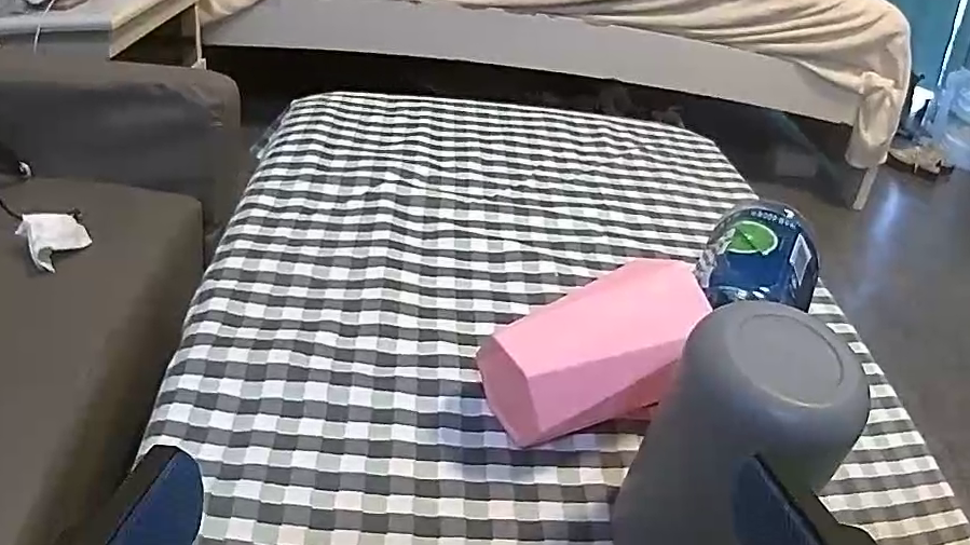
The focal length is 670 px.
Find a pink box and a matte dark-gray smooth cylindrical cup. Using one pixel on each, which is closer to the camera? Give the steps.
Pink box: pixel (599, 354), depth ≈ 26.7 cm
Matte dark-gray smooth cylindrical cup: pixel (767, 383), depth ≈ 18.4 cm
Depths: 18.4 < 26.7
Closer to the camera: matte dark-gray smooth cylindrical cup
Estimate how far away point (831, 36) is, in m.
1.419
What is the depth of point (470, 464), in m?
0.274
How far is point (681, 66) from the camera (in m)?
1.501
